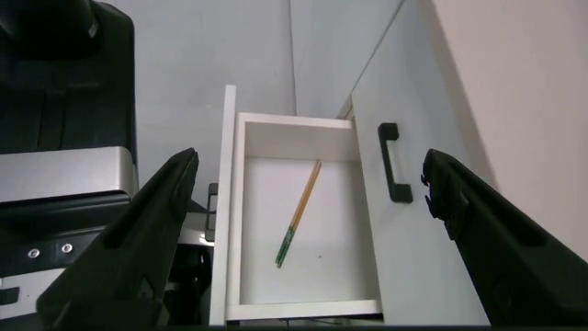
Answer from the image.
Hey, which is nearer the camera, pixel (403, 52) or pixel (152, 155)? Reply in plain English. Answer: Pixel (403, 52) is the nearer one.
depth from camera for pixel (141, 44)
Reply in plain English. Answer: 124.2 cm, roughly.
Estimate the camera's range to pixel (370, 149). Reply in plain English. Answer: Somewhere near 45.1 cm.
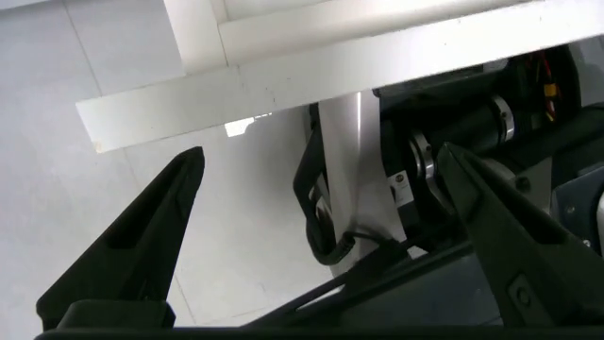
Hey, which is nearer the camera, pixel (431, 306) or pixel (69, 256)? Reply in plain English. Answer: Pixel (431, 306) is the nearer one.
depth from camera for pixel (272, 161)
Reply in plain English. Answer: 74.5 cm, roughly.
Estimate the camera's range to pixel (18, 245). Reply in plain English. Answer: Somewhere near 68.3 cm.
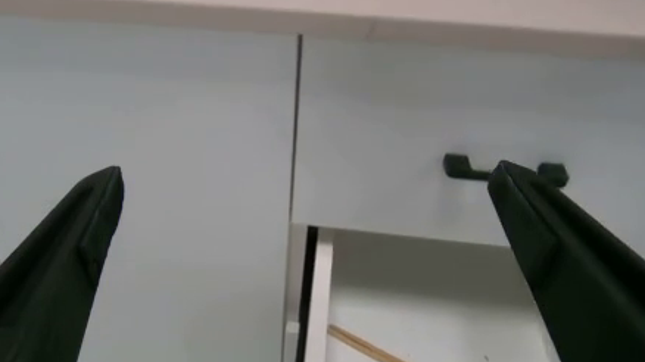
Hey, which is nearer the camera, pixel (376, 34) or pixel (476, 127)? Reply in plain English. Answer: Pixel (376, 34) is the nearer one.
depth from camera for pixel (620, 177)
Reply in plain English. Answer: 46.7 cm, roughly.
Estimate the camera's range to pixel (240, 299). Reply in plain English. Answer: Somewhere near 61.7 cm.
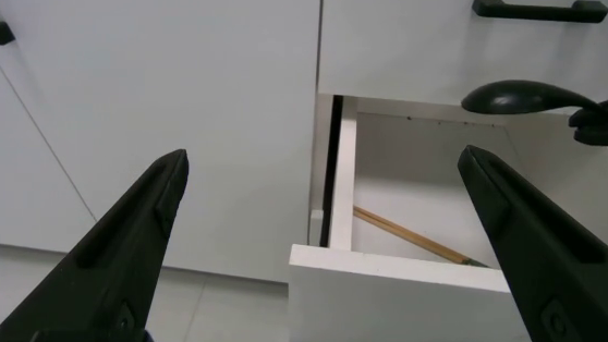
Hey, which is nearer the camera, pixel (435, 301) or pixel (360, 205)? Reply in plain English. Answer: Pixel (435, 301) is the nearer one.
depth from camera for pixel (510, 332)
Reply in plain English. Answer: 27.9 cm, roughly.
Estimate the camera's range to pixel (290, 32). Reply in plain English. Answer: Somewhere near 36.7 cm.
